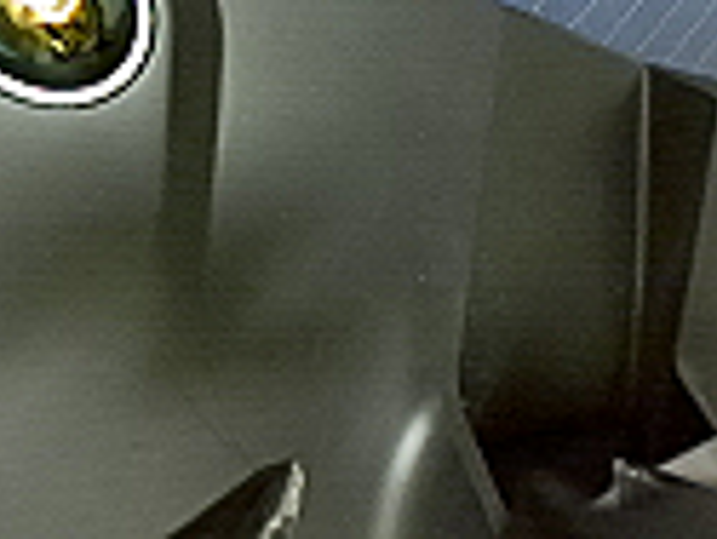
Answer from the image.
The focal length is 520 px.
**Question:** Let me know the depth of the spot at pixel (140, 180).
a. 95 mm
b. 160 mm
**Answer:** b

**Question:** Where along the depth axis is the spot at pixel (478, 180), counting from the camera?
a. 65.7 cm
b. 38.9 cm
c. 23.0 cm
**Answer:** c

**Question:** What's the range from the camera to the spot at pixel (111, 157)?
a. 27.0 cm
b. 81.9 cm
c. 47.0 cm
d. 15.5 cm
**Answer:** d

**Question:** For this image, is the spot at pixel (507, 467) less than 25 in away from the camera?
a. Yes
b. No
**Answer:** a

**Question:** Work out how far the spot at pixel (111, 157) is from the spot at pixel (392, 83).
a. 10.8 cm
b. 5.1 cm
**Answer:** a

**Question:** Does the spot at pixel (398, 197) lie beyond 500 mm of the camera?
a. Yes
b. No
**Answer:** b

